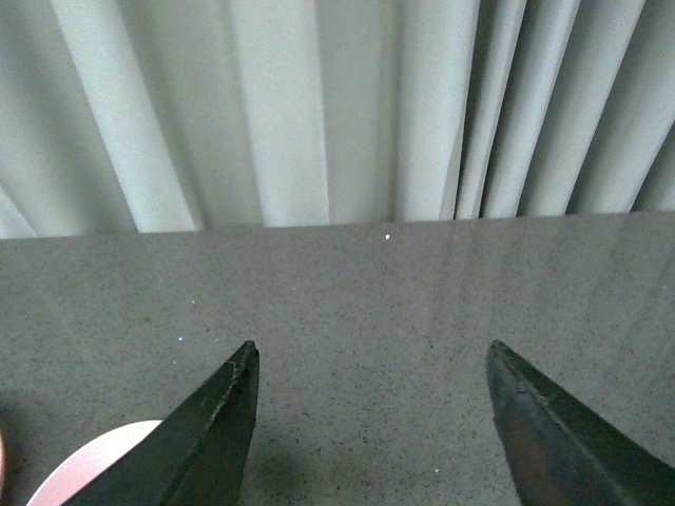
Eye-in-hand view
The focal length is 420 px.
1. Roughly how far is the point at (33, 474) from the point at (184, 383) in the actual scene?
11.8 centimetres
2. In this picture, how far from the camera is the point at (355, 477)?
I'd estimate 29.6 centimetres.
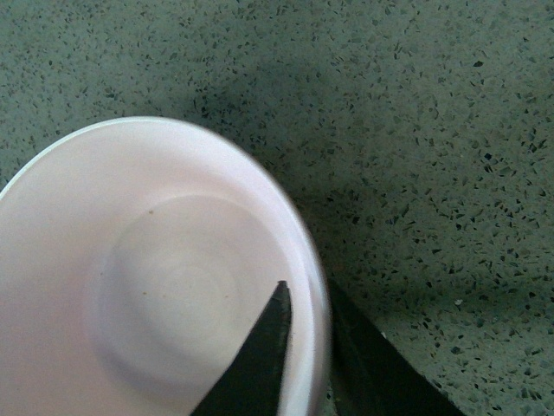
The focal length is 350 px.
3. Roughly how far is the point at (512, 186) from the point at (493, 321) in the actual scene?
4.5 centimetres
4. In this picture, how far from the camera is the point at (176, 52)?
I'd estimate 15.1 centimetres.
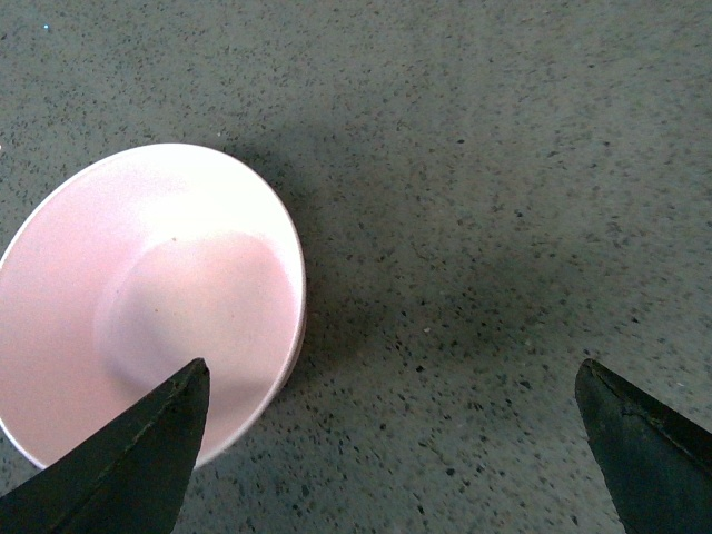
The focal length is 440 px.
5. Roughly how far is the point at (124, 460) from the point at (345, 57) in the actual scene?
20.5 centimetres
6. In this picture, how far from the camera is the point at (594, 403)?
I'd estimate 9.3 centimetres.
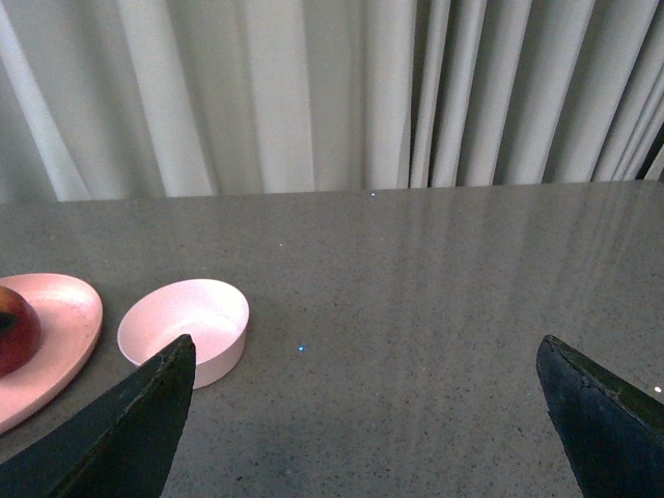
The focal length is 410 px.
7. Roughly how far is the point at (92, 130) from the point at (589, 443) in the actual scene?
75.2 centimetres
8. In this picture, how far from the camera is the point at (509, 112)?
I'd estimate 66.0 centimetres.
